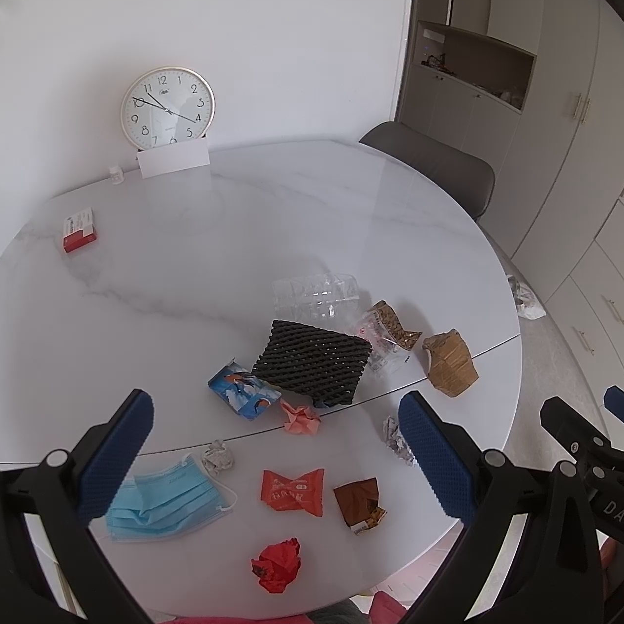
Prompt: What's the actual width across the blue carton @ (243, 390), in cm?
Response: around 4.6 centimeters

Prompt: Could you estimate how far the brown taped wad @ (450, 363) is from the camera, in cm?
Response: around 34.5 centimeters

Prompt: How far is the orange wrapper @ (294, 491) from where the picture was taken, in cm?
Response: around 28.4 centimeters

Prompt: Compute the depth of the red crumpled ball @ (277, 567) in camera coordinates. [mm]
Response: around 227 millimeters

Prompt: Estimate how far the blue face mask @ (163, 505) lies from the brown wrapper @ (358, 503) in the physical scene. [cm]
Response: around 22.0 centimeters

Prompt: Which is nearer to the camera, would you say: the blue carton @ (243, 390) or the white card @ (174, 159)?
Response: the blue carton

